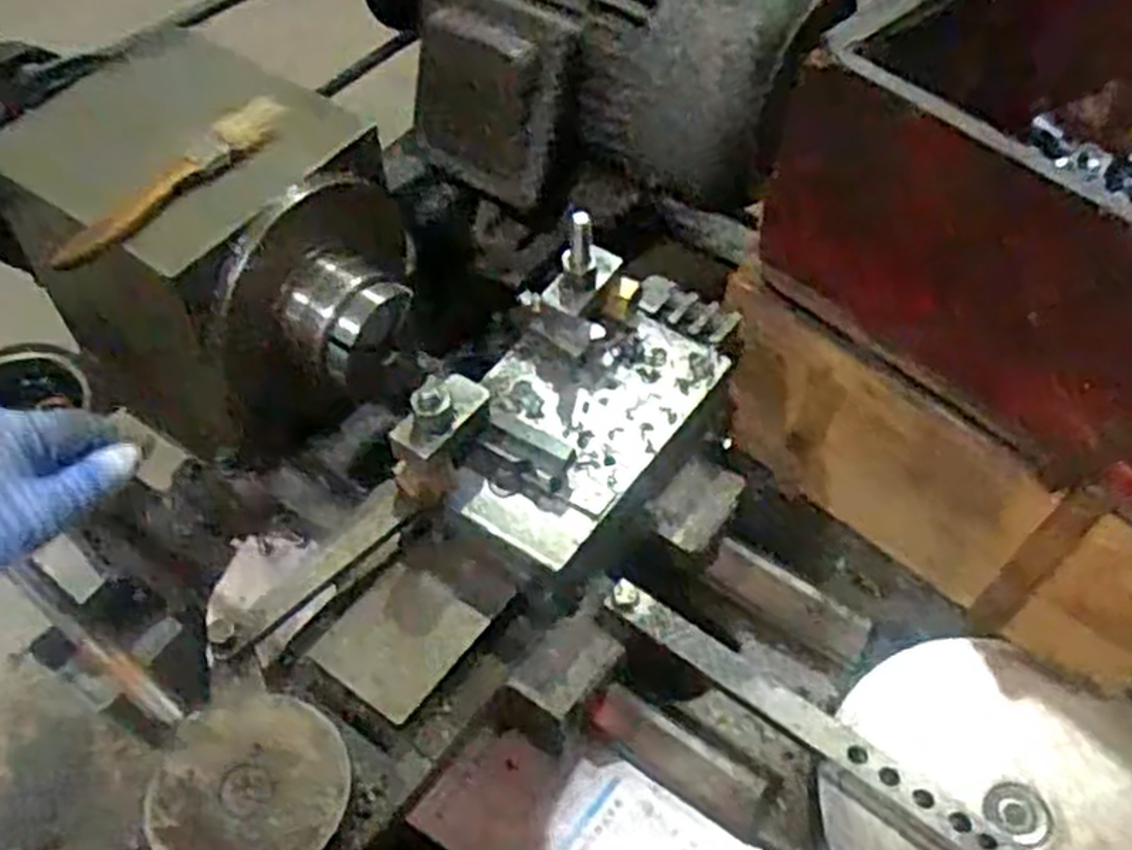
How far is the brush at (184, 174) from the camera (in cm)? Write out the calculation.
Edges: (50, 268), (284, 107)
True span across the line of sight ≈ 15.2 cm
Apparent span = √((284 − 50)² + (268 − 107)²) = 284 px
Focal length ≈ 970 px
Depth = focal length × true span ÷ apparent span = 970 × 15.2 ÷ 284 = 51.9 cm
